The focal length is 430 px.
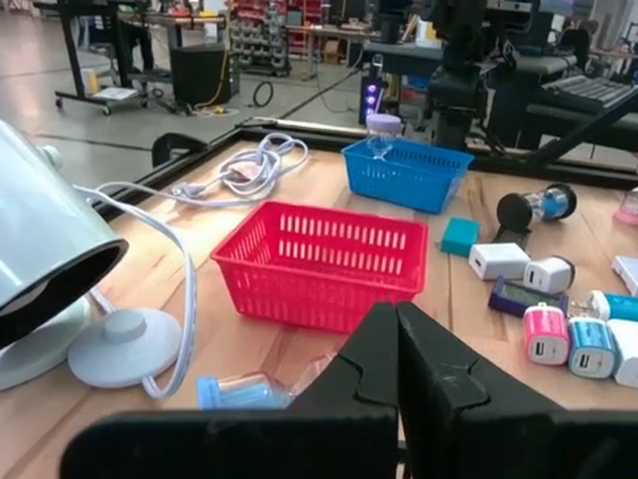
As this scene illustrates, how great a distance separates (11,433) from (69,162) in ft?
10.007

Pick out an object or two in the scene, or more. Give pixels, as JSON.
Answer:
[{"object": "red tray", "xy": [330, 264]}]

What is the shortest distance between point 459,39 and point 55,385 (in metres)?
0.585

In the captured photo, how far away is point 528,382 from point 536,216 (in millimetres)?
264

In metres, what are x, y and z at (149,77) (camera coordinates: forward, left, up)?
(4.054, 1.525, 1.465)

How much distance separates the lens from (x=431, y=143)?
70.4 centimetres

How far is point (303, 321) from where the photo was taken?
327mm

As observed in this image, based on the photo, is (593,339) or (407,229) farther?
(407,229)

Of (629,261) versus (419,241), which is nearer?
(419,241)

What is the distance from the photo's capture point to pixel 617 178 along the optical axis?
2.134ft

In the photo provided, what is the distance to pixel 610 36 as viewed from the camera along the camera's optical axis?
3939 mm

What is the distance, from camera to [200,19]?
14.253ft

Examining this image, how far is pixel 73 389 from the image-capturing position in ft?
0.903

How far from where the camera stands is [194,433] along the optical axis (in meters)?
0.037

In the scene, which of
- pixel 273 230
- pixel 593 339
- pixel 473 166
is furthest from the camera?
pixel 473 166

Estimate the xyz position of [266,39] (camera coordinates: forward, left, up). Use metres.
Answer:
(4.728, 0.557, 2.163)

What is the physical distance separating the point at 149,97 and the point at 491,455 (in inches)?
181.42

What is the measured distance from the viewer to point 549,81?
3.141 feet
